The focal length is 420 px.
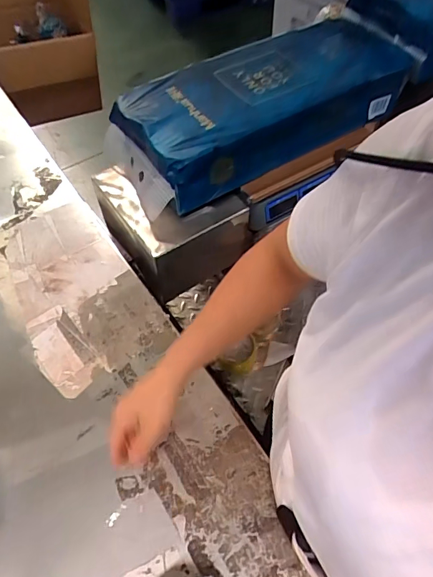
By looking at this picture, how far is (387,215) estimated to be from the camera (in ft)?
0.83

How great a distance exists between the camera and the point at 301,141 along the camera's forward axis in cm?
79.4

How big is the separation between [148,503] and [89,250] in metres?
0.44

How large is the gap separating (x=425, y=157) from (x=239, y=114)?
535 mm

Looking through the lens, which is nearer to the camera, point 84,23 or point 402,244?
point 402,244

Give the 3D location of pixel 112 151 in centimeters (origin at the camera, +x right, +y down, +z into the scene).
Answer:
(-21.3, -28.2, 86.7)

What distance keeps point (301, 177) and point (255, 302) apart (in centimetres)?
41.2

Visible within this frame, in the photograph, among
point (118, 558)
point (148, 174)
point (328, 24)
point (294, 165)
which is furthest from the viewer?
point (328, 24)

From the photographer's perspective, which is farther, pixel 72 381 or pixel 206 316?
pixel 72 381

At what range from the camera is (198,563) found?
52.4 cm

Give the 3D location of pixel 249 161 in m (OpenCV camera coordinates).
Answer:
(0.058, -0.224, 0.747)

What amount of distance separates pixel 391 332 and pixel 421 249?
0.05 meters

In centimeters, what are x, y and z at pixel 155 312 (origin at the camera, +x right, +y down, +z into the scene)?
(-10.3, 4.1, 71.6)

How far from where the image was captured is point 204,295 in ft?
3.50

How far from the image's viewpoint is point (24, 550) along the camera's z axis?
1.741ft

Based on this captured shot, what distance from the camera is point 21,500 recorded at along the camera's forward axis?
56.0cm

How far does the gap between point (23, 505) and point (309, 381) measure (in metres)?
0.46

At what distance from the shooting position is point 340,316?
0.30m

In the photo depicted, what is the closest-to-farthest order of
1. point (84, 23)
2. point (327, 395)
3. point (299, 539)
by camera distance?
point (327, 395)
point (299, 539)
point (84, 23)

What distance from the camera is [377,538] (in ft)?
0.87

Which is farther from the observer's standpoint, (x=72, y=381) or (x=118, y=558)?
(x=72, y=381)

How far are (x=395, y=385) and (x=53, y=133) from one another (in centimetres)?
203.6

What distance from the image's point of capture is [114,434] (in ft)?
1.68
